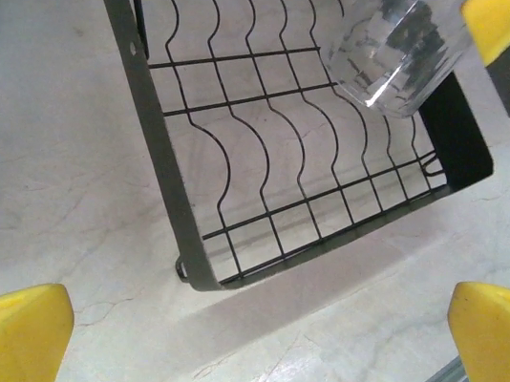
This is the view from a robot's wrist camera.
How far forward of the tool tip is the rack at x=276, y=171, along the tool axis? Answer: 213mm.
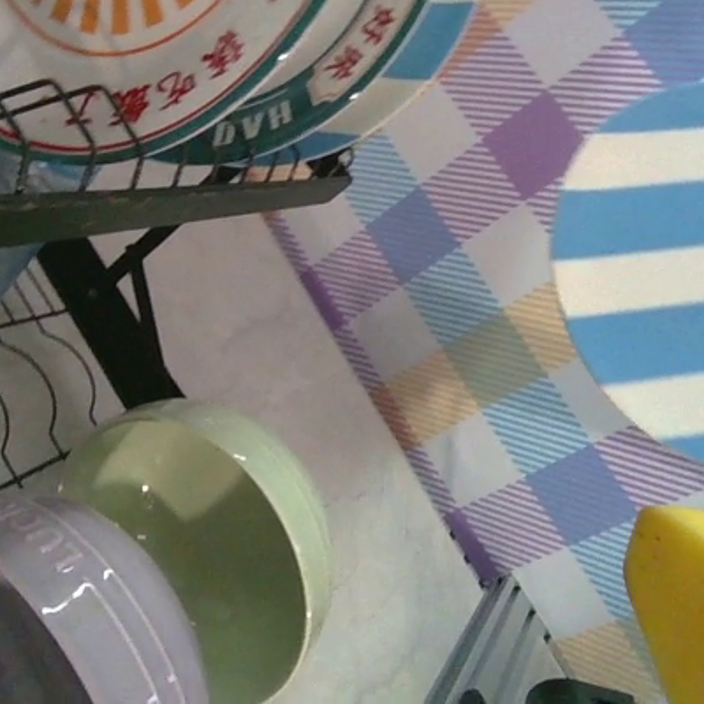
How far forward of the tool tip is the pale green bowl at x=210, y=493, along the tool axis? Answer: 231mm.
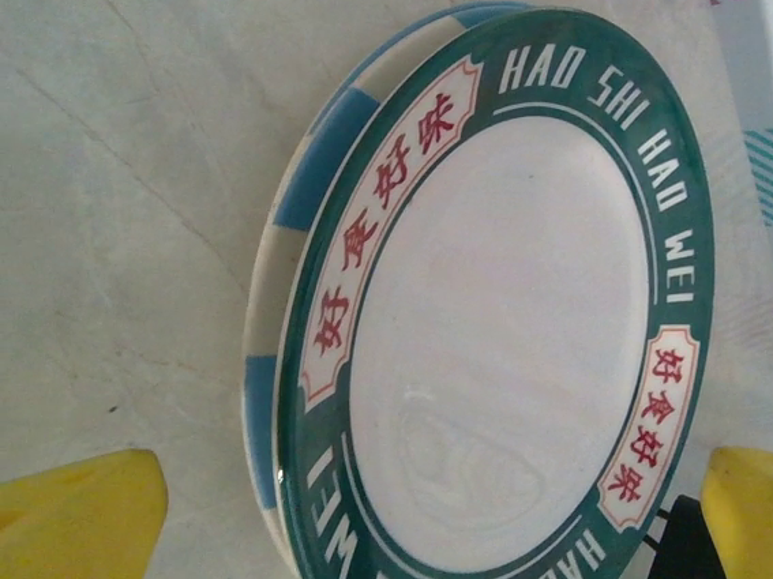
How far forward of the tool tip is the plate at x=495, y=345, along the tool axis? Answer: 74mm.
